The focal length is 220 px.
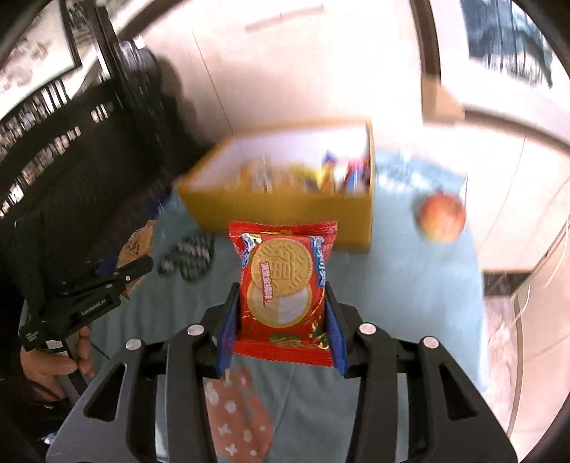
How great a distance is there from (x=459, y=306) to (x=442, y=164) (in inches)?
14.62

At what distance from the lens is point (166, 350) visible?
64mm

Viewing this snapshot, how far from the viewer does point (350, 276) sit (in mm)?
300

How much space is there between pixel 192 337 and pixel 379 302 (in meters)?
0.257

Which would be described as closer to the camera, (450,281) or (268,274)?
(268,274)

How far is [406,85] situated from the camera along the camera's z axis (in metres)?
0.317

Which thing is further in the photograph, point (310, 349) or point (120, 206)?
point (120, 206)

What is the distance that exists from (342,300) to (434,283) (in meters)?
0.135

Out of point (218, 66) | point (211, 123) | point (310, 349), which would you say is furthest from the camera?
point (211, 123)

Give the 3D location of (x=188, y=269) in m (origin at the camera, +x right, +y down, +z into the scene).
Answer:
(-0.183, 0.069, 0.392)

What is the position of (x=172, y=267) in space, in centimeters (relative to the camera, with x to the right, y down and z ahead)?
(-22.8, 7.0, 40.7)

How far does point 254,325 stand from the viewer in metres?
0.098

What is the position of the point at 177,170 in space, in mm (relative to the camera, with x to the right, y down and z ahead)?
(-309, -184, 568)

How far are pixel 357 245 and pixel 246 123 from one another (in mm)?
409

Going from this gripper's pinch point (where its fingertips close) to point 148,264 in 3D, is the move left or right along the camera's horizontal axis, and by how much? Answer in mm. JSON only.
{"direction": "left", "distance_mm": 146}

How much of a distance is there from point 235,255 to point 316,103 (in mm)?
364

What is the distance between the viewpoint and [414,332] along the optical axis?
0.709 feet

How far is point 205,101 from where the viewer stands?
0.473 m

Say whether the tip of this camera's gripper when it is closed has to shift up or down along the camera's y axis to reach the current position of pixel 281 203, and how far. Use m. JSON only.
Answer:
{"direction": "up", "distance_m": 0.075}

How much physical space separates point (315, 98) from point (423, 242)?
0.363 m

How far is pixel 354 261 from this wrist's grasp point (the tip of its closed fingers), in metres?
0.212

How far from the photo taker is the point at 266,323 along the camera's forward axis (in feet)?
0.319

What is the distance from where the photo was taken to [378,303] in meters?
0.260

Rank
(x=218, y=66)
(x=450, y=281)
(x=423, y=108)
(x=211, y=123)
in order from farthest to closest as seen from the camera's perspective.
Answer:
(x=211, y=123) > (x=218, y=66) > (x=423, y=108) > (x=450, y=281)

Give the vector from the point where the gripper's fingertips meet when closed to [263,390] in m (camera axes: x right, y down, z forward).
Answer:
(-0.026, 0.159, 0.090)

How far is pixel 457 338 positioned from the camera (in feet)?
0.606

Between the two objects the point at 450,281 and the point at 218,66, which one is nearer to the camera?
the point at 450,281
